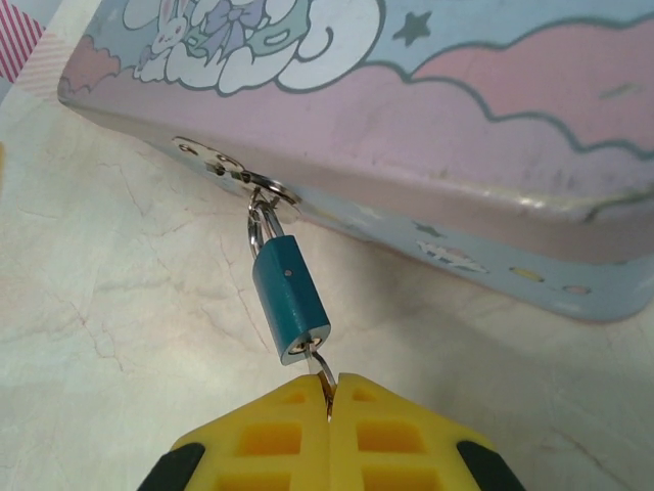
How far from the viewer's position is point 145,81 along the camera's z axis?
3.89 inches

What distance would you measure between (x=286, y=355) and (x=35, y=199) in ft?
1.06

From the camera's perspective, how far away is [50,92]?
39.3 cm

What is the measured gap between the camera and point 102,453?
17.5cm

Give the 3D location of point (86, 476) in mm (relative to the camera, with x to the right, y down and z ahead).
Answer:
(-104, 101, 176)

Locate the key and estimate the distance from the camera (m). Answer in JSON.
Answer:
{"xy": [319, 366], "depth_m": 0.093}

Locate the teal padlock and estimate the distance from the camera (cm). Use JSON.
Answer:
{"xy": [291, 303], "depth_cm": 8.8}

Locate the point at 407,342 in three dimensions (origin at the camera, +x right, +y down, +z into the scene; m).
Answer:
(0.025, 0.028, 0.119)

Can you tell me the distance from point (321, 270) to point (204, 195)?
8.5 cm

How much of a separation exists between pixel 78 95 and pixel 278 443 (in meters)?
0.12

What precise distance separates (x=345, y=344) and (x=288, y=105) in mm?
84

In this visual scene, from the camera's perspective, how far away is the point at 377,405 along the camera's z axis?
75 millimetres

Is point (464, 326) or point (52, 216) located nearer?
point (464, 326)

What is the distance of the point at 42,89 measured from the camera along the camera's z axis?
41.1 centimetres

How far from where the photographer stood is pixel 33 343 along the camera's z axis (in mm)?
242

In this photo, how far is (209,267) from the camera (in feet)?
0.58

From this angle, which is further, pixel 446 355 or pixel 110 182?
pixel 110 182

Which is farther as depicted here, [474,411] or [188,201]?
[188,201]

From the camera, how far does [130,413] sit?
174mm
